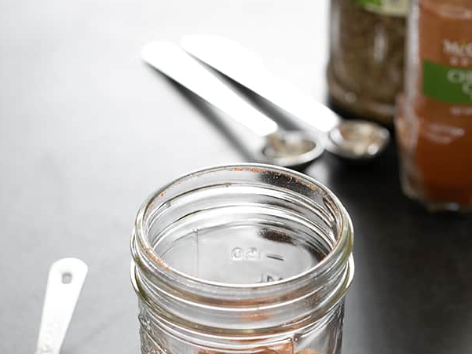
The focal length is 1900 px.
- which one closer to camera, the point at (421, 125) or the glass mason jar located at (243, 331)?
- the glass mason jar located at (243, 331)
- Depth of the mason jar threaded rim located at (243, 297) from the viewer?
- 0.615 m
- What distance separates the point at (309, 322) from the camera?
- 0.636 m
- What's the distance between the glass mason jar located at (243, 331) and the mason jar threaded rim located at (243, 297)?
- 0.014 m
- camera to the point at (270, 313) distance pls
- 0.621 m
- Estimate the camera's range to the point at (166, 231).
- 0.671 m
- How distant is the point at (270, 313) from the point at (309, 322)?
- 0.021 m
